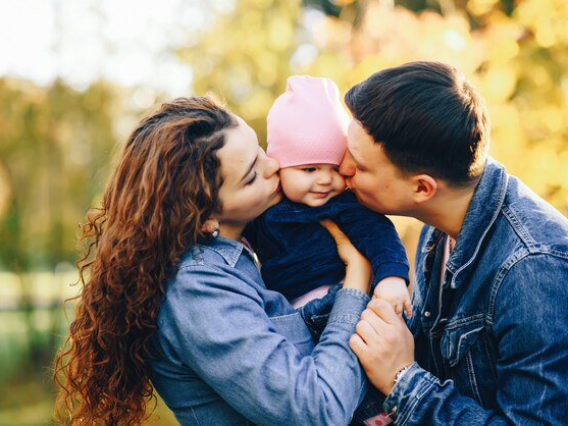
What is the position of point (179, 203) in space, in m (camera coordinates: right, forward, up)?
(-0.35, 2.38, 0.03)

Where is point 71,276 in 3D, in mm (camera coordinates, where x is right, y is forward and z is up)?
(-4211, 14075, -1265)

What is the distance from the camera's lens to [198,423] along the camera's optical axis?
244 centimetres

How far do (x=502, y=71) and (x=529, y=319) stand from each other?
3.81 m

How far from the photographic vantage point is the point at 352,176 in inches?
107

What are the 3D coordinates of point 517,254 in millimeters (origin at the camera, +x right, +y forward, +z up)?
(764, 2329, -135)

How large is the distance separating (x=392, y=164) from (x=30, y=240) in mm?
11122

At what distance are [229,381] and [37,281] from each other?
470 inches

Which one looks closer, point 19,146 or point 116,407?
point 116,407

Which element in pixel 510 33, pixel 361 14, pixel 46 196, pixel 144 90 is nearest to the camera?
pixel 510 33

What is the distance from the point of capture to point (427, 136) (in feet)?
8.29

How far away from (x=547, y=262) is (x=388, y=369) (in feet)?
2.07

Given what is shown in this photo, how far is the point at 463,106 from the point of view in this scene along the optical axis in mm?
2502

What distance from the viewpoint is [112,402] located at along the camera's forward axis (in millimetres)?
2486

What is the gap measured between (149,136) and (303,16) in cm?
884

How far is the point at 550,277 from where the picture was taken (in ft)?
7.35

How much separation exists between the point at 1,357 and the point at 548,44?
1168 centimetres

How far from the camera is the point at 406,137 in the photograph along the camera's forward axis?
2.56 metres

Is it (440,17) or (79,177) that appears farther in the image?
(79,177)

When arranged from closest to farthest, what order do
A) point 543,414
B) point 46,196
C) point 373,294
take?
point 543,414 < point 373,294 < point 46,196

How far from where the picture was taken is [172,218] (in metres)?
2.36

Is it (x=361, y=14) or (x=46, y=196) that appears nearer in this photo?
(x=361, y=14)

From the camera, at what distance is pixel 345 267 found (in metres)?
2.71
